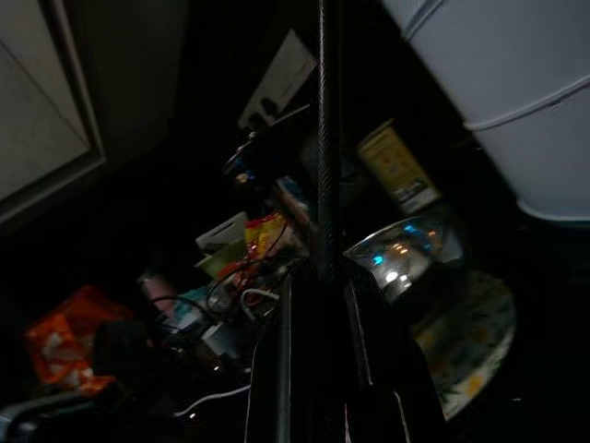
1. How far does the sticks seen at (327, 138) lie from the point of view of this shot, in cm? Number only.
8.9
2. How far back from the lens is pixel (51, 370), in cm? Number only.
100.6
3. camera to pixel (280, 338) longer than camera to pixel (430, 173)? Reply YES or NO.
NO
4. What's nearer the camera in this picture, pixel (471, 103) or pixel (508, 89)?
pixel (508, 89)
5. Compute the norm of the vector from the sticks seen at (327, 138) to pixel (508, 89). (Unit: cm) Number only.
24.7
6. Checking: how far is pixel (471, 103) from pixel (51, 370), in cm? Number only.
119.2
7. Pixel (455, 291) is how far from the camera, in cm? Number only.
26.0
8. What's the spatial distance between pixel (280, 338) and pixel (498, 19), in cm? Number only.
27.3
